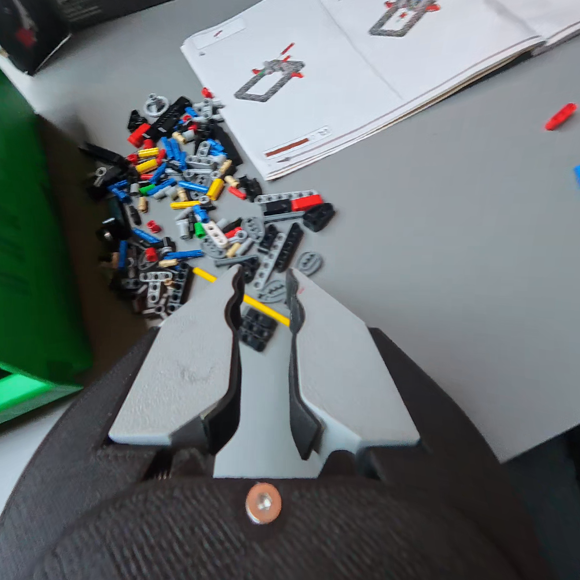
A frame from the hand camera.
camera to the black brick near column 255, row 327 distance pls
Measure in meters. 0.19 m.
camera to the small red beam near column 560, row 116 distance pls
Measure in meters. 0.24 m.
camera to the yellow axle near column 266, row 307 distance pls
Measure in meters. 0.20 m.
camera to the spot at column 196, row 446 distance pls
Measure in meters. 0.07 m.
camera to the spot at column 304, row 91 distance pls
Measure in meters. 0.27 m.
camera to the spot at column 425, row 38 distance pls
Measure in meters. 0.28 m.
